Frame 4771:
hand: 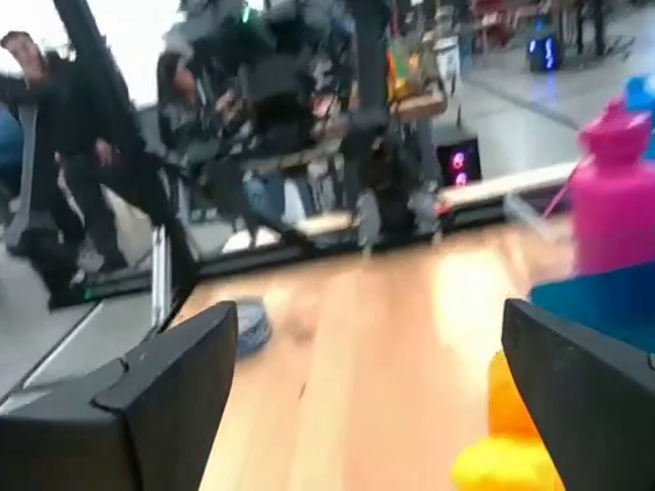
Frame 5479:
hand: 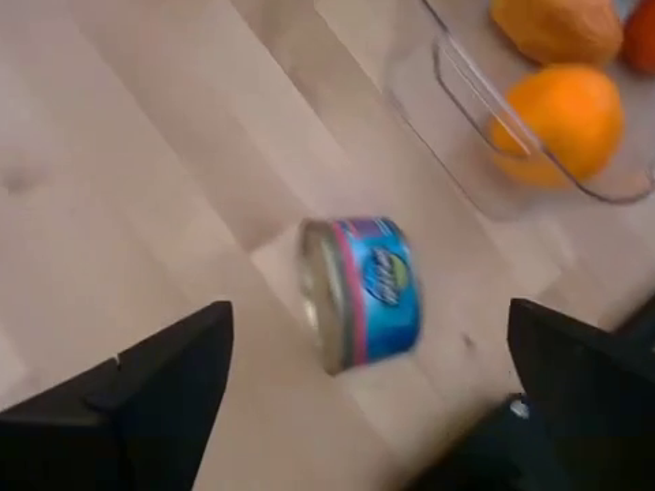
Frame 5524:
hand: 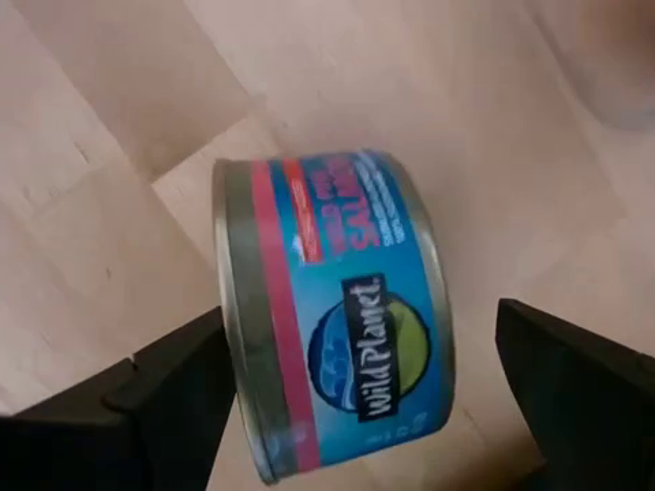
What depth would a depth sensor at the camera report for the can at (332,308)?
8.1cm.
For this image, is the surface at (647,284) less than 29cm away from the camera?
Yes.
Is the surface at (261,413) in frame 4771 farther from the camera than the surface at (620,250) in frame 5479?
Yes.
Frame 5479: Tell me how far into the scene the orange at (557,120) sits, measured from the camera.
26.0cm.
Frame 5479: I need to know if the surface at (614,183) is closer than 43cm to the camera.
Yes.
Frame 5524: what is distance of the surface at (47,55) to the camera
14.8cm.
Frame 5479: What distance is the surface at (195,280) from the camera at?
27.8cm.
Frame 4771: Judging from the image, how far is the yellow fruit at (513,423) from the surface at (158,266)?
55.5cm.
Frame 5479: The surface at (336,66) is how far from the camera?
31.0cm.
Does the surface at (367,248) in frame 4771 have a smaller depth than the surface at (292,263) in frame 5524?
No.
